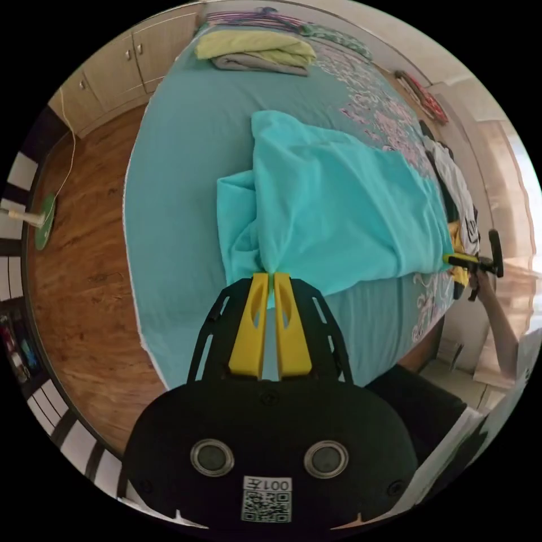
Question: Estimate how far from the lens the spot at <309, 365> is. Give it in cm. Reply in plain English.
Answer: The spot at <309, 365> sits about 6.4 cm away.

Question: Estimate how far from the lens the spot at <194, 330> is. Give it in cm. Reply in plain English.
Answer: The spot at <194, 330> sits about 18.2 cm away.

Question: Estimate how far from the lens the spot at <388, 293> is. Give it in cm. Reply in plain English.
Answer: The spot at <388, 293> sits about 26.5 cm away.

Question: Estimate how far from the lens the spot at <211, 285> is. Give it in cm. Reply in plain English.
Answer: The spot at <211, 285> sits about 18.7 cm away.

Question: Estimate how far from the lens the spot at <166, 209> is. Give it in cm. Reply in plain English.
Answer: The spot at <166, 209> sits about 16.6 cm away.

Question: Estimate how far from the lens the spot at <393, 341> is. Give it in cm. Reply in plain English.
Answer: The spot at <393, 341> sits about 27.4 cm away.

